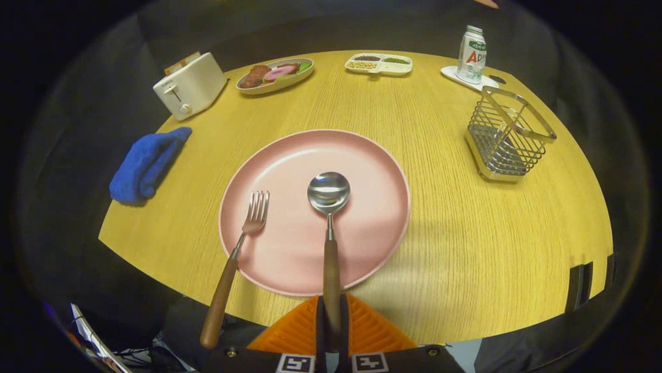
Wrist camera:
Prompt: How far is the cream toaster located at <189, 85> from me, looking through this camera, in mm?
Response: 371

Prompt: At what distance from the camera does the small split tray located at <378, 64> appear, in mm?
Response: 432

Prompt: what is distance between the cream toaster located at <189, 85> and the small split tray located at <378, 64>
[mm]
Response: 447

